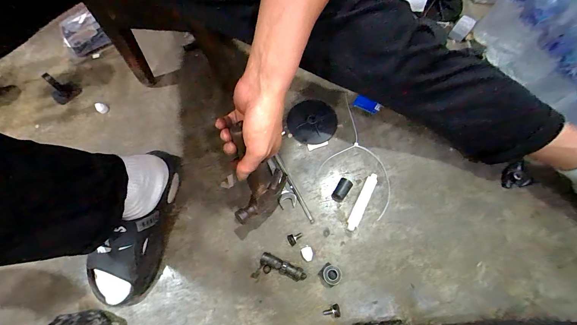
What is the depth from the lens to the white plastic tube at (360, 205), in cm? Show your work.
Opposite edges: (374, 173), (349, 231)
True span across the line of sight ≈ 12.2 cm
Apparent span = √((374 - 349)² + (231 - 173)²) = 63 px
Focal length ≈ 270 px
Distance = focal length × true span / apparent span = 270 × 12.2 / 63 = 52.3 cm
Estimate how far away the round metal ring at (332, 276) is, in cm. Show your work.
Opposite edges: (331, 264), (331, 286)
True span across the line of sight ≈ 3.9 cm
Apparent span = 286 - 264 = 22 px
Distance = focal length × true span / apparent span = 270 × 3.9 / 22 = 47.9 cm
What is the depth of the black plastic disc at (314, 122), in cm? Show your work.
Opposite edges: (285, 122), (338, 122)
True span across the line of sight ≈ 11.3 cm
Apparent span = 338 - 285 = 53 px
Distance = focal length × true span / apparent span = 270 × 11.3 / 53 = 57.6 cm
